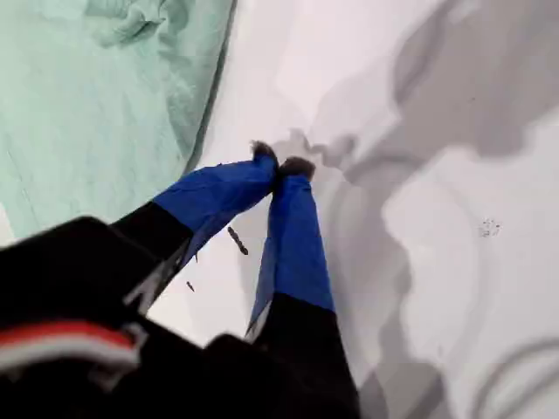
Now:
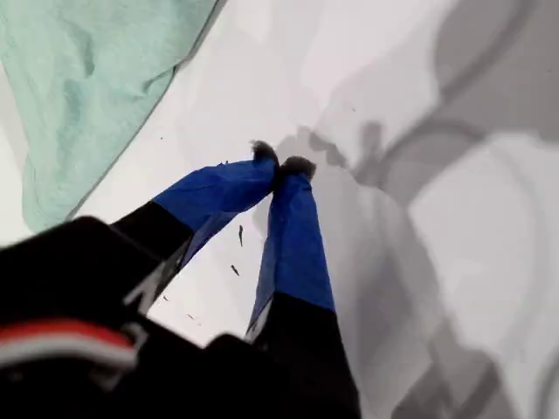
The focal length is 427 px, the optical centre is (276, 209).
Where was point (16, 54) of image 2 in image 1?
out of view
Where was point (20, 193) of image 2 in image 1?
out of view
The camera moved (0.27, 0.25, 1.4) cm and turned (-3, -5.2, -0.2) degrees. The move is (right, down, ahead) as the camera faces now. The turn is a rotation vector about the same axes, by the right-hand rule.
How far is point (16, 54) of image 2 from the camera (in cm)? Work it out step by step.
Match in image 1: out of view, so can't triangulate
Depth ≈ 29.8 cm
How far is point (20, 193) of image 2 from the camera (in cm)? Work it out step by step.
Match in image 1: out of view, so can't triangulate
Depth ≈ 31.8 cm
